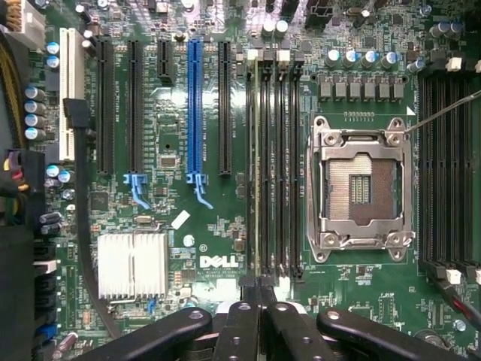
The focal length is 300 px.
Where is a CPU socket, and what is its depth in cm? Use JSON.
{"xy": [359, 169], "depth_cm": 20.8}
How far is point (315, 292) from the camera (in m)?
0.209
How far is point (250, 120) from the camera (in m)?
0.193
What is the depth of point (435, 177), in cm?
21.2
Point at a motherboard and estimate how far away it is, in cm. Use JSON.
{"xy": [254, 148], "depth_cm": 20.5}
